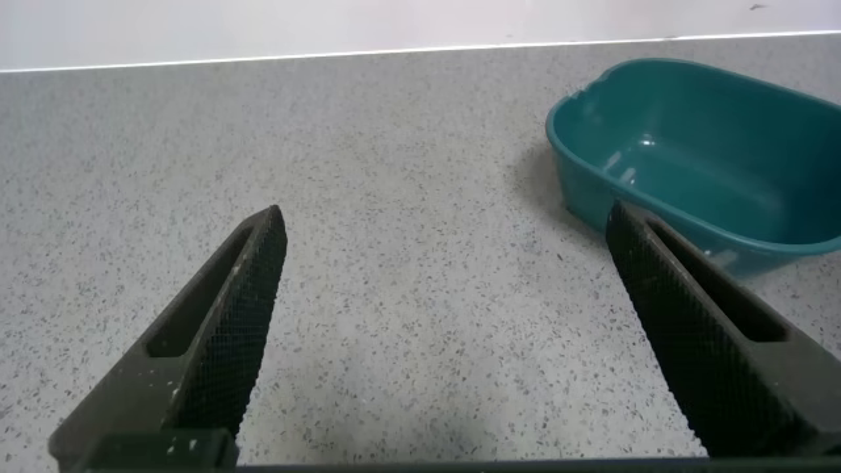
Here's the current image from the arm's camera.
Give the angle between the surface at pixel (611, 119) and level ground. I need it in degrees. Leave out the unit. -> 65
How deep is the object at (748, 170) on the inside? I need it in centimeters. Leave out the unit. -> 7.6
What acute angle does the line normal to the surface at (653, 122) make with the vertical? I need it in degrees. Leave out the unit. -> 69
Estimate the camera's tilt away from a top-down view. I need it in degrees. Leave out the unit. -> 44
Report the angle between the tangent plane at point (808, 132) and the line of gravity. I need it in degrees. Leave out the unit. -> 25
